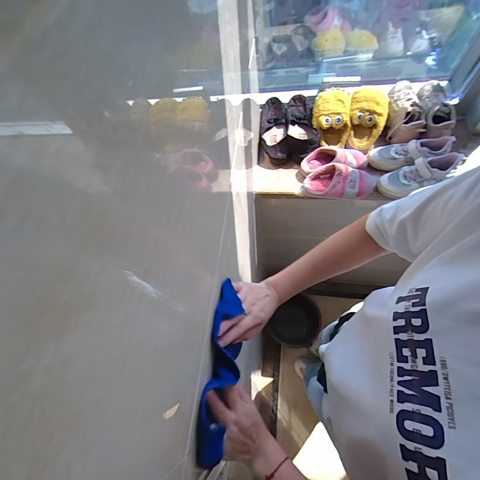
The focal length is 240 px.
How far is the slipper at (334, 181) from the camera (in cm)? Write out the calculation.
Opposite edges: (303, 180), (376, 180)
Actual size across the view ≈ 19.9 cm
Apparent size = 376 − 303 = 73 px
Depth = focal length × actual size / apparent size = 240 × 19.9 / 73 = 65.4 cm
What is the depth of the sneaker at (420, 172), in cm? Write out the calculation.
Opposite edges: (378, 191), (464, 155)
Actual size across the view ≈ 23.8 cm
Apparent size = √((464 − 378)² + (191 − 155)²) = 93 px
Depth = focal length × actual size / apparent size = 240 × 23.8 / 93 = 61.4 cm
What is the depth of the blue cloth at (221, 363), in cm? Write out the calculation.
Opposite edges: (232, 283), (201, 469)
Actual size across the view ≈ 25.9 cm
Apparent size = √((232 − 201)² + (469 − 283)²) = 189 px
Depth = focal length × actual size / apparent size = 240 × 25.9 / 189 = 32.9 cm
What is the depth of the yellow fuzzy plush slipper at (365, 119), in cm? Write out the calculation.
Opposite edges: (371, 87), (364, 153)
Actual size across the view ≈ 19.8 cm
Apparent size = √((371 − 364)² + (153 − 87)²) = 66 px
Depth = focal length × actual size / apparent size = 240 × 19.8 / 66 = 72.0 cm
